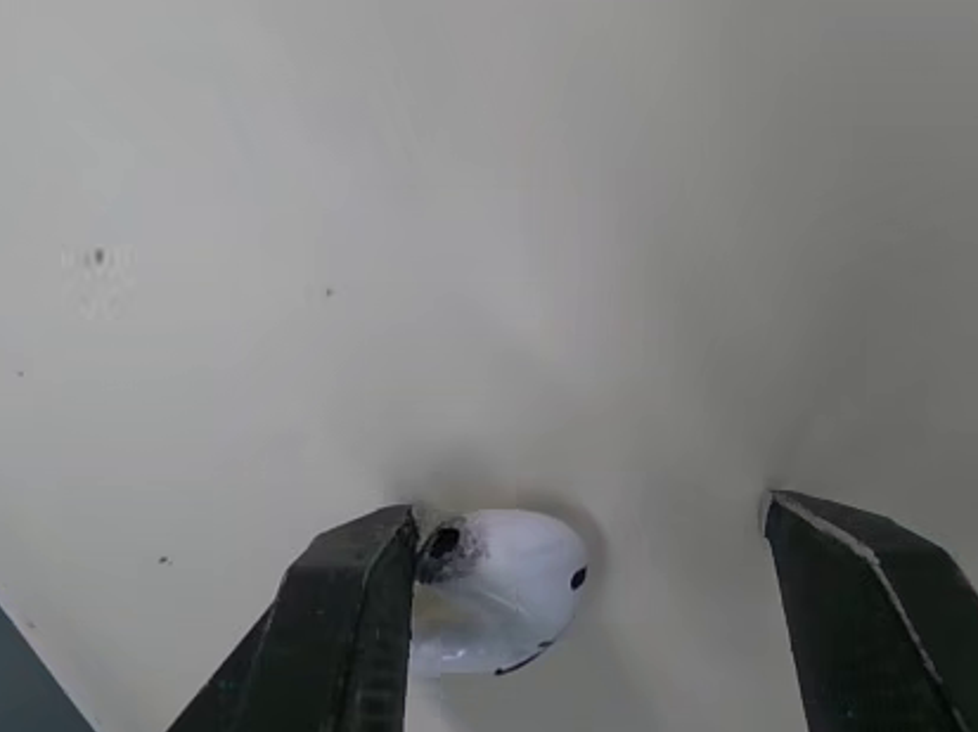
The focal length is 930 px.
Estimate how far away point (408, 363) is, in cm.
10.3
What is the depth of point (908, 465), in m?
0.100
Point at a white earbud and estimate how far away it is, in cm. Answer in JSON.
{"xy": [503, 574], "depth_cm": 10.2}
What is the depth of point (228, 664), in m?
0.072
